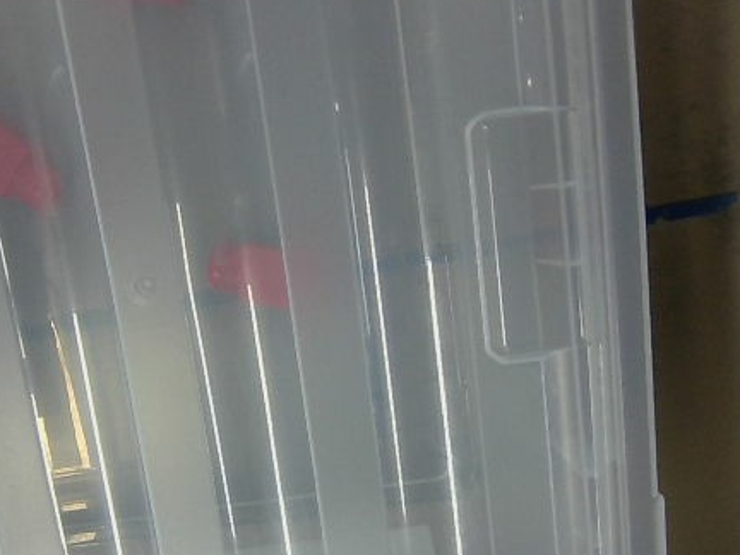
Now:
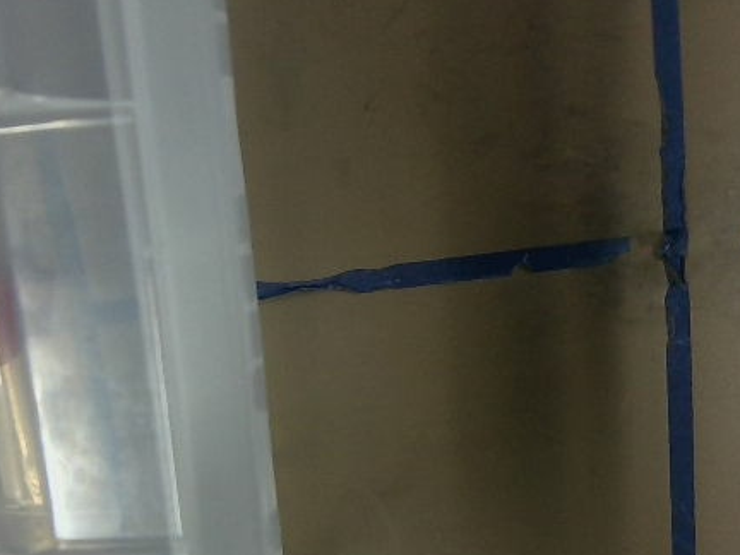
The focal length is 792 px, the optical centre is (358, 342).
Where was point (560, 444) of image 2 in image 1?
[694, 343]
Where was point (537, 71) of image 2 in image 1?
[669, 79]
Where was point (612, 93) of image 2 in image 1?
[721, 92]
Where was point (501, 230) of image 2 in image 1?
[647, 192]
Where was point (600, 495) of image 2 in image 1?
[723, 379]
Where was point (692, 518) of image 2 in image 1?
out of view
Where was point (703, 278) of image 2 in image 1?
out of view
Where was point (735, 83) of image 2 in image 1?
out of view
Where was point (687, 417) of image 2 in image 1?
out of view
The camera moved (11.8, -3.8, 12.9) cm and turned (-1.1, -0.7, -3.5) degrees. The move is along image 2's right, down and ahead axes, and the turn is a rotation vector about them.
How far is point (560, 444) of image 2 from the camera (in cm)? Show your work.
Same point in image 1: (694, 343)
Lens distortion: small
With the camera's turn undone = (694, 343) rotated by (1.1, 0.7, 3.5) degrees = (705, 349)
Disparity in x = 705 − 560 = 145 px
Pixels from centre = 705 − 358 = 347 px
Depth = (focal length × move right − pixels from centre × move ahead) / disparity = (792 × 11.8 − 347 × 12.9) / 145 = (9345.6 − 4476.3) / 145 = 4869.3 / 145 = 33.6 cm
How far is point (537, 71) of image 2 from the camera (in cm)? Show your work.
Same point in image 1: (669, 79)
Lens distortion: small
With the camera's turn undone = (669, 79) rotated by (1.1, 0.7, 3.5) degrees = (698, 81)
Disparity in x = 698 − 537 = 161 px
Pixels from centre = 698 − 358 = 340 px
Depth = (focal length × move right − pixels from centre × move ahead) / disparity = (792 × 11.8 − 340 × 12.9) / 161 = (9345.6 − 4386) / 161 = 4959.6 / 161 = 30.8 cm
